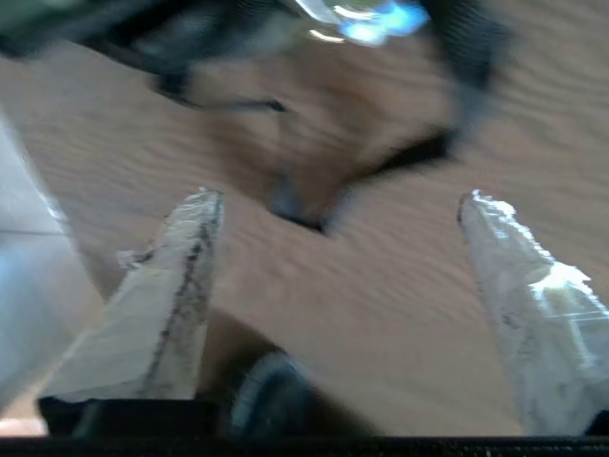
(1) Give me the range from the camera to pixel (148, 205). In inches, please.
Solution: About 20 inches.
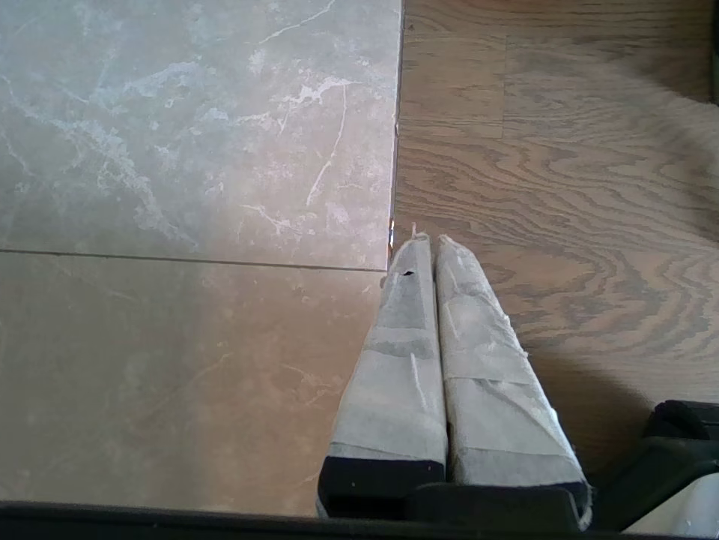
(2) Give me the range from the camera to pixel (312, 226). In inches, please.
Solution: About 23 inches.
